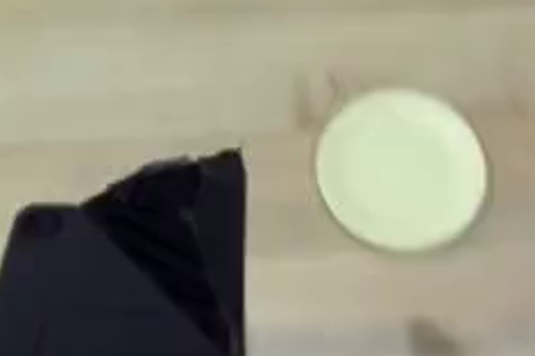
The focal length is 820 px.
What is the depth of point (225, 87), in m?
0.59
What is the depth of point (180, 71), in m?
0.60
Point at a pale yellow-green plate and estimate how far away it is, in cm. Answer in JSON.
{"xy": [400, 162], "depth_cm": 57.0}
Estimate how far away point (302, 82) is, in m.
0.59
